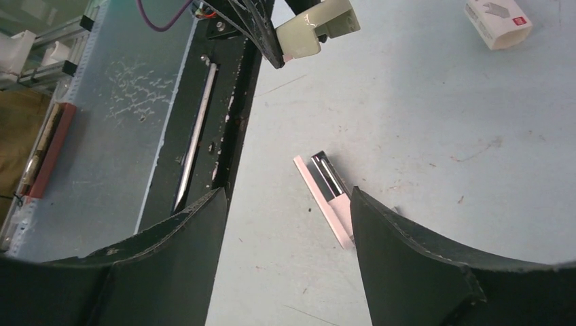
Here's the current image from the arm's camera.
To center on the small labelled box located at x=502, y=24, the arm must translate right.
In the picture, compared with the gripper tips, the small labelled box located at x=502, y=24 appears higher.
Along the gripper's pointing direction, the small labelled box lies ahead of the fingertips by 164 millimeters.
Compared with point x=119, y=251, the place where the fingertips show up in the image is higher.
